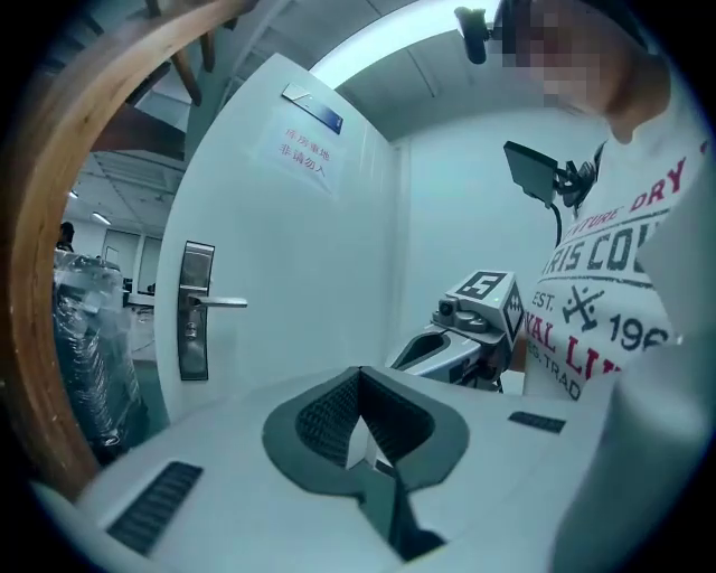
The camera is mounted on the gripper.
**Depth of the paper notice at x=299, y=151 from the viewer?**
That's 0.484 m.

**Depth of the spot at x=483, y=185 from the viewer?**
That's 0.675 m.

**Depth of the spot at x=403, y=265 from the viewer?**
That's 0.889 m.

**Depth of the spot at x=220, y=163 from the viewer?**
That's 0.322 m.

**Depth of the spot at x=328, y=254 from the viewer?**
That's 0.607 m.

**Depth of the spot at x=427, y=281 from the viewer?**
That's 0.811 m.

